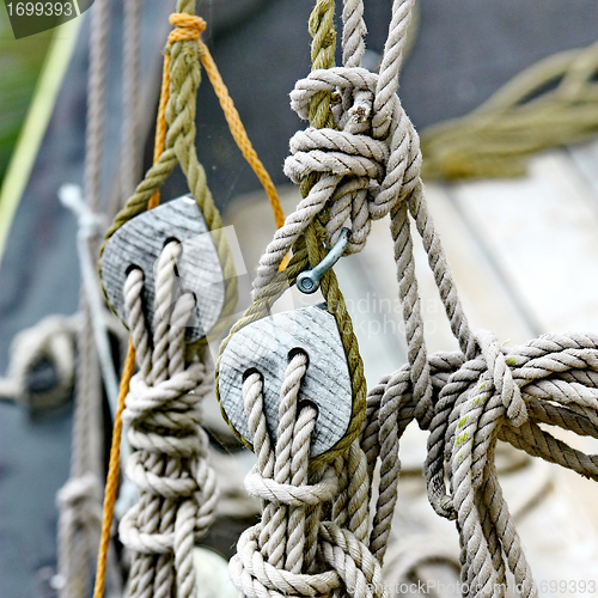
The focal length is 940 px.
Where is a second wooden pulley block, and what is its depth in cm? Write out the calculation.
Pixel: (187, 266)
Edge pixels: (122, 225), (221, 306)
Size in pixels = √((221 − 122)² + (306 − 225)²) = 128 px
True size ≈ 12.1 cm
Distance from the camera = focal length × true size / size in pixels = 940 × 12.1 / 128 = 88.9 cm
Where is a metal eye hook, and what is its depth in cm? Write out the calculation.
Pixel: (323, 267)
Edge pixels: (300, 291), (349, 231)
Size in pixels = √((349 − 300)² + (291 − 231)²) = 77 px
True size ≈ 6.1 cm
Distance from the camera = focal length × true size / size in pixels = 940 × 6.1 / 77 = 74.5 cm
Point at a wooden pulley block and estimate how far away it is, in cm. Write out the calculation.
Pixel: (273, 365)
Edge pixels: (230, 340), (351, 404)
Size in pixels = √((351 − 230)² + (404 − 340)²) = 137 px
True size ≈ 10.9 cm
Distance from the camera = focal length × true size / size in pixels = 940 × 10.9 / 137 = 74.8 cm
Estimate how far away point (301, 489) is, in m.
0.73
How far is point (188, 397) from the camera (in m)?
0.90
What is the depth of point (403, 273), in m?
0.81
